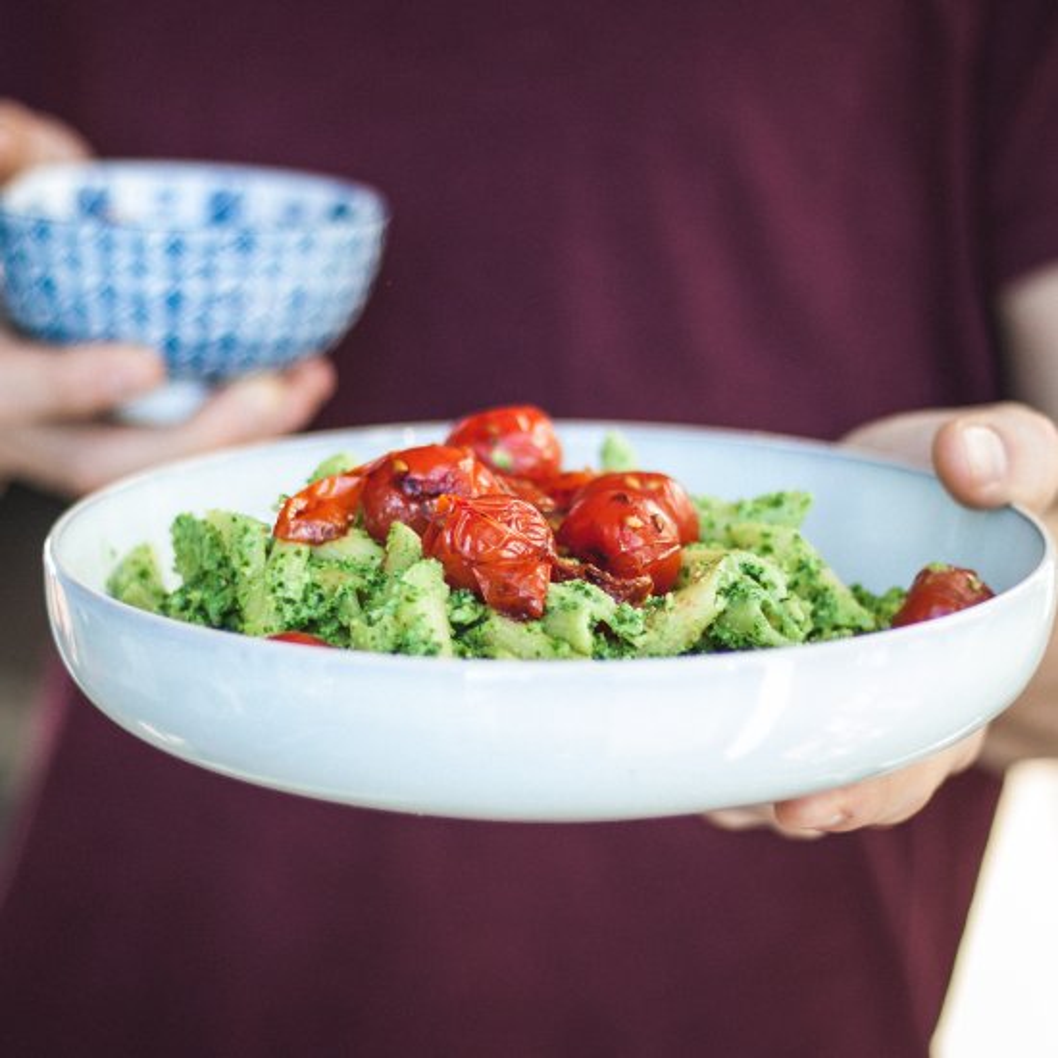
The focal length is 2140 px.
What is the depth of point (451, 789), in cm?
40.9
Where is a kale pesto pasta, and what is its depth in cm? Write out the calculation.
Pixel: (508, 560)
Edge pixels: (131, 553), (985, 591)
Apparent size = sqrt((985 - 131)^2 + (591 - 553)^2) = 855 px
Physical size: about 18.8 cm
Depth = focal length * physical size / apparent size = 2140 * 18.8 / 855 = 47.1 cm
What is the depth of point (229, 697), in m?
0.413
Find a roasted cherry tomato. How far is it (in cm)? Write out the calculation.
Pixel: (420, 485)
Edge pixels: (362, 506), (483, 464)
Apparent size = sqrt((483 - 362)^2 + (506 - 464)^2) = 128 px
Physical size: about 2.9 cm
Depth = focal length * physical size / apparent size = 2140 * 2.9 / 128 = 48.5 cm
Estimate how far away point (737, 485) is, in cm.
57.2
